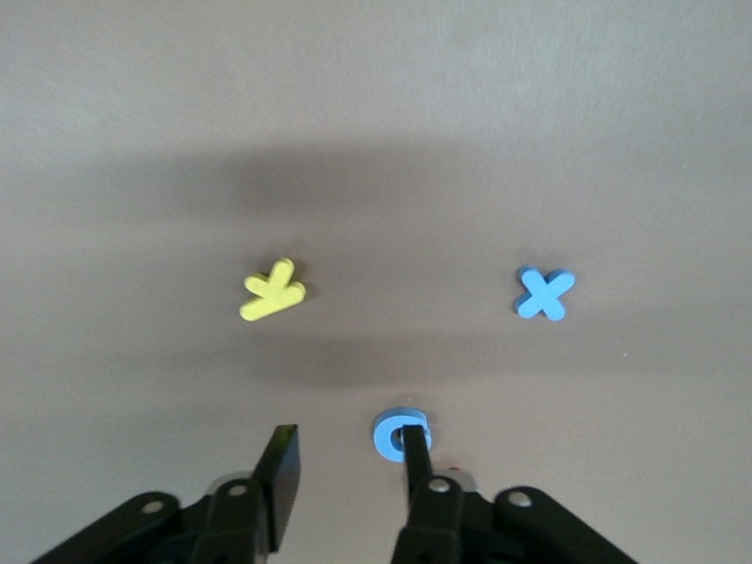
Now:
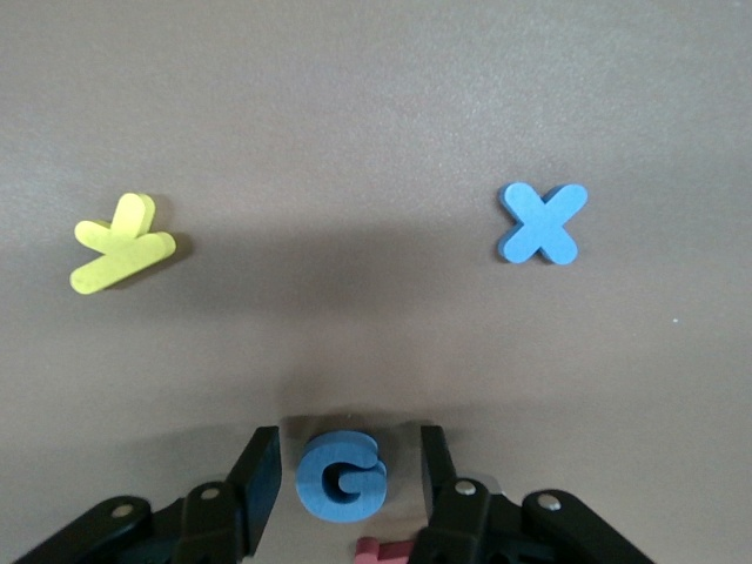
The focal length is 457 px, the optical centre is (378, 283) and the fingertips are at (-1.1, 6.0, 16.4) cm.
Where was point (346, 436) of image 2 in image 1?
[407, 411]
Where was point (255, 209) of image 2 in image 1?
[358, 271]
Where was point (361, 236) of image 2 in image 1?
[423, 290]
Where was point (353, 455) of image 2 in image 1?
[411, 422]
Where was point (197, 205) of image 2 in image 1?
[321, 265]
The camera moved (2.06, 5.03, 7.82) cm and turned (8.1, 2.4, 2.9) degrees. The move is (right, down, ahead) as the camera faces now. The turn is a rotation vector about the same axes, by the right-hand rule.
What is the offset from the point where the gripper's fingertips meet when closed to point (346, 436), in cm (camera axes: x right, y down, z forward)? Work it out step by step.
In image 1: (407, 411)
Lens distortion: small
With the camera's turn undone = (407, 411) rotated by (-8.1, -2.4, -2.9) degrees = (397, 482)
Disparity in x = 397 − 346 = 51 px
Pixels from centre = 397 − 378 = 19 px
Depth = (focal length × move right − pixels from centre × move ahead) ÷ disparity = (457 × 2.06 − 19 × 7.82) ÷ 51 = (941.42 − 148.58) ÷ 51 = 792.84 ÷ 51 = 15.5 cm
Right of the camera = (x − centre x) × depth ÷ focal length = (346 − 378) × 15.5 ÷ 457 = -1.1 cm
Down from the camera = (y − centre y) × depth ÷ focal length = (436 − 283) × 15.5 ÷ 457 = 5.2 cm
From the fingertips = (right, down, depth) − fingertips = (-1.1, 5.2, 15.5) − (-1.1, 6.0, 16.4) = (0.0, -0.8, -0.9) cm
Would the fingertips close on that exact spot? yes
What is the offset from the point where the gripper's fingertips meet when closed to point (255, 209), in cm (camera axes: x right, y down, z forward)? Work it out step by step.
In image 1: (358, 271)
Lens distortion: small
With the camera's turn undone = (358, 271) rotated by (-8.1, -2.4, -2.9) degrees = (340, 337)
Disparity in y = 337 − 209 = 128 px
Pixels from centre = 337 − 283 = 54 px
Depth = (focal length × move down − pixels from centre × move ahead) ÷ disparity = (457 × 5.03 − 54 × 7.82) ÷ 128 = (2298.71 − 422.28) ÷ 128 = 1876.43 ÷ 128 = 14.7 cm
Right of the camera = (x − centre x) × depth ÷ focal length = (255 − 378) × 14.7 ÷ 457 = -4.0 cm
Down from the camera = (y − centre y) × depth ÷ focal length = (209 − 283) × 14.7 ÷ 457 = -2.4 cm
From the fingertips = (right, down, depth) − fingertips = (-4.0, -2.4, 14.7) − (-1.1, 6.0, 16.4) = (-2.9, -8.4, -1.7) cm
Would the fingertips close on that exact spot? no
